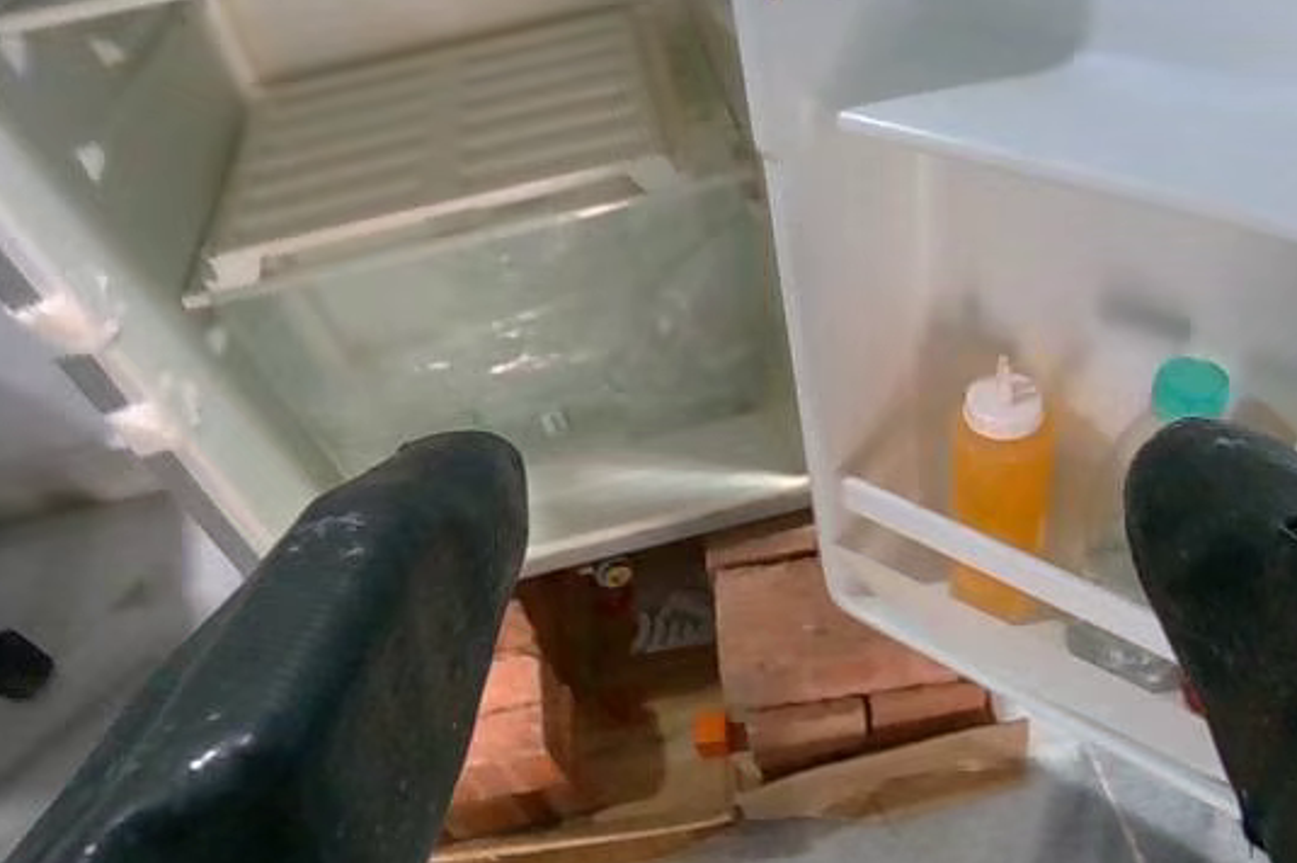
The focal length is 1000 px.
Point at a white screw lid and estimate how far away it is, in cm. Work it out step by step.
Location: (1002, 406)
Opposite edges: (976, 433), (1031, 379)
Span in the image = √((1031 - 976)² + (433 - 379)²) = 77 px
Real span ≈ 3.8 cm
Depth = focal length · real span / span in the image = 1000 · 3.8 / 77 = 49.4 cm
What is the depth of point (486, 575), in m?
0.089
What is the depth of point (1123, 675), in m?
0.492
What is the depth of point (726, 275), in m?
0.710
